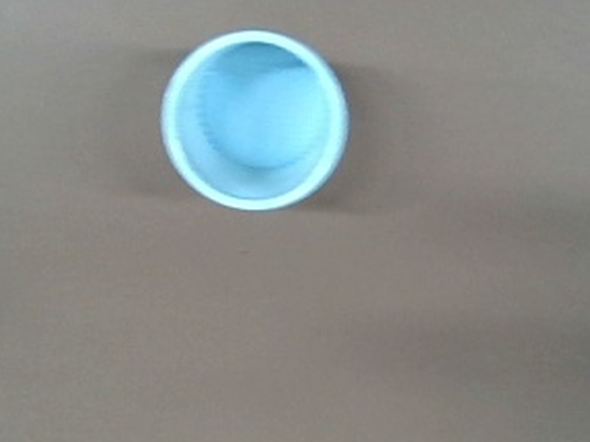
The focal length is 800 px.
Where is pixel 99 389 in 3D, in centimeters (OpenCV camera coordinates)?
(-13.3, 11.5, 54.1)

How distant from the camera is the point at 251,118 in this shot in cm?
49.2

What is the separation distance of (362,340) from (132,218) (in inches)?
6.73

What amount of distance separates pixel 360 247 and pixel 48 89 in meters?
0.221

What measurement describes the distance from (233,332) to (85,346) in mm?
101

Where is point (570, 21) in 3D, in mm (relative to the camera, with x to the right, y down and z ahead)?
(166, -121, 481)

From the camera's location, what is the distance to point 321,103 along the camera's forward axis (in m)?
0.484

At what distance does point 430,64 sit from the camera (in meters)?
0.488

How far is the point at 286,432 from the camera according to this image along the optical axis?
0.546m

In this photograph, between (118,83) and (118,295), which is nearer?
(118,83)

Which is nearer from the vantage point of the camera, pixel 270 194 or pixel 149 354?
pixel 270 194

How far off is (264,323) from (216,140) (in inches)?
4.95

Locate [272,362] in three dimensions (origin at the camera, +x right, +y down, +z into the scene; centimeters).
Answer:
(-1.5, 9.5, 53.5)

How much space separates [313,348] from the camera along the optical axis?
1.745ft

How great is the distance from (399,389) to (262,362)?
0.095m

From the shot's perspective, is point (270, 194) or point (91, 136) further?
point (91, 136)

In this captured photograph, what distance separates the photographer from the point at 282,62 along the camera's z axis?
1.570ft

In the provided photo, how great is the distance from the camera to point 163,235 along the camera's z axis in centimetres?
51.6

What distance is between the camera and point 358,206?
1.671 feet

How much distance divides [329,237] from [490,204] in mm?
104

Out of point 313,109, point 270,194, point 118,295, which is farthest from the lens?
point 118,295

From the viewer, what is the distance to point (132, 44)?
1.601ft

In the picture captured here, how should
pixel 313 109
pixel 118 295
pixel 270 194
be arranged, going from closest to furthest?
1. pixel 270 194
2. pixel 313 109
3. pixel 118 295
